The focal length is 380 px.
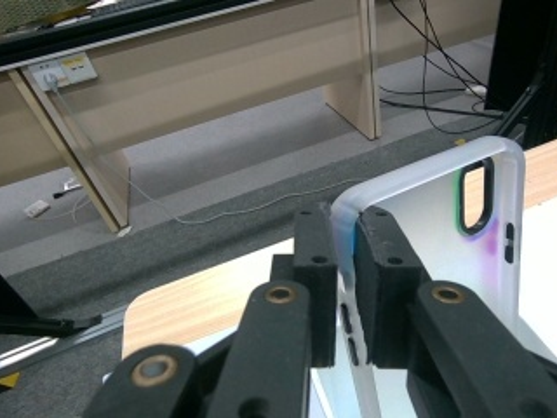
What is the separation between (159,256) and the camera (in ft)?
4.650

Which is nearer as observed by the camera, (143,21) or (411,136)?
(143,21)

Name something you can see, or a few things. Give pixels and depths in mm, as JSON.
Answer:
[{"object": "translucent phone case", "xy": [449, 235], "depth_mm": 133}]

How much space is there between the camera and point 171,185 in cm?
180.3

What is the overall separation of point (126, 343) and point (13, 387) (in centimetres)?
102.7

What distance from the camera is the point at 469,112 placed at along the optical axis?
1706mm

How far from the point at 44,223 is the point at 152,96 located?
2.693ft

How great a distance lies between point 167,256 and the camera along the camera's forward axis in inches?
55.44

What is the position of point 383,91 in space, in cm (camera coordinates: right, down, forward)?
(58.0, -64.4, 202.8)

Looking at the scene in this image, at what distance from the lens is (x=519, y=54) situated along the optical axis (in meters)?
1.196

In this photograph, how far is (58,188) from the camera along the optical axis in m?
1.937

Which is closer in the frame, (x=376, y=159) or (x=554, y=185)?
(x=554, y=185)

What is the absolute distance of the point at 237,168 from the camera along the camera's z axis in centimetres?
179.5

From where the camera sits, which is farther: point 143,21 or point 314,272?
point 143,21

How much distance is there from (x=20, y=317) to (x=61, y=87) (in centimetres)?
71.1

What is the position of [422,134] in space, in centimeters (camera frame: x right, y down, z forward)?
(64.8, -33.3, 165.2)

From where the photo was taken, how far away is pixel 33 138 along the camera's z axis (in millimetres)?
1293

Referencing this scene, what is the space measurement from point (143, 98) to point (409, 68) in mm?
1520
